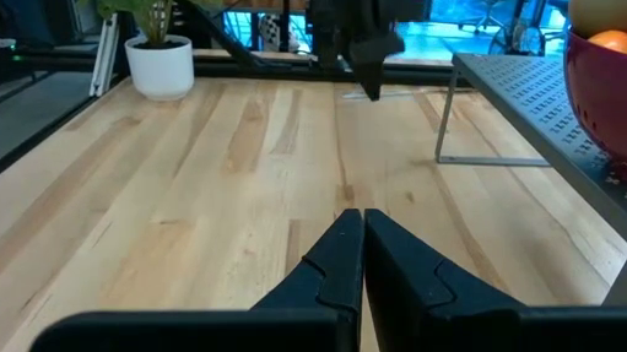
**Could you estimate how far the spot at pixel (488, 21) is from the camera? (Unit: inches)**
I'd estimate 154.4 in.

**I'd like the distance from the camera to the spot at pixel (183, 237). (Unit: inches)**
Around 14.4 in.

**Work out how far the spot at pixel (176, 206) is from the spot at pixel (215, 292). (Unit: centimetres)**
~12.4 cm

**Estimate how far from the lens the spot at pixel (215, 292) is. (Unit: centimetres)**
Around 31.5 cm.

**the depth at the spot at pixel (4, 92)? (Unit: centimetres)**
I'd say 65.1 cm.

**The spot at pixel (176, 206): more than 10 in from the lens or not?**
Yep

